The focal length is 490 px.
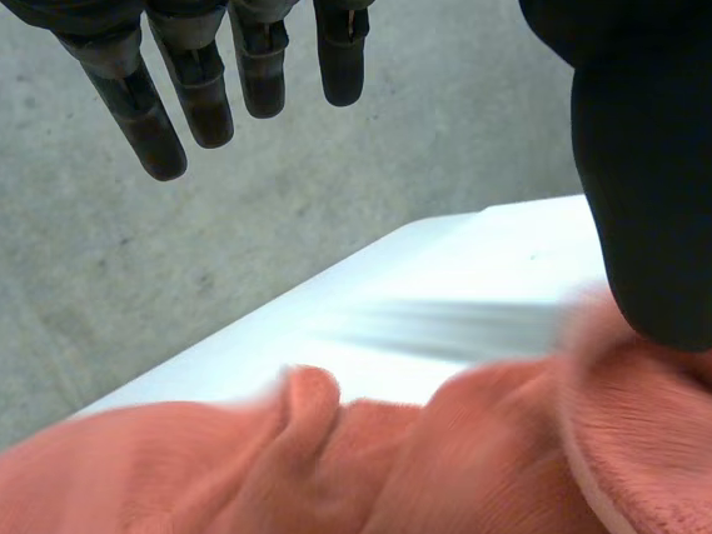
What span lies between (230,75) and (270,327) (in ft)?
1.257

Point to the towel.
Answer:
(332, 493)

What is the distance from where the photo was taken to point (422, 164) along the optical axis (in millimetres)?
1008

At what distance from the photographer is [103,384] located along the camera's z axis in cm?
61.6

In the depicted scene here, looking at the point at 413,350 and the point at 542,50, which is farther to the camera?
the point at 542,50

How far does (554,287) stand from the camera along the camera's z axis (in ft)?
1.499

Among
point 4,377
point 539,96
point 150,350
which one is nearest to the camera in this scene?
point 4,377

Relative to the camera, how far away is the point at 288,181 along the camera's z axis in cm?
80.2

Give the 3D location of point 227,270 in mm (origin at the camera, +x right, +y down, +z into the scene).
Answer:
(-191, 6, 730)

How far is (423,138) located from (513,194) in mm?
339

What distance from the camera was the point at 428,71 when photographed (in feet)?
3.350

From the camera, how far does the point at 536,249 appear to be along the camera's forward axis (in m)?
0.566

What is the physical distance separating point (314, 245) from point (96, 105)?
37.3cm

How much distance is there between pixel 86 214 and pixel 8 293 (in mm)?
127

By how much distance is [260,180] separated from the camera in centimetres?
76.9

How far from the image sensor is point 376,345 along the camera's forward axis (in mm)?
466

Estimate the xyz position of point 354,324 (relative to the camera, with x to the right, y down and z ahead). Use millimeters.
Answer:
(-1, 64, 540)

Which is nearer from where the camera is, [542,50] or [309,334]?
[309,334]
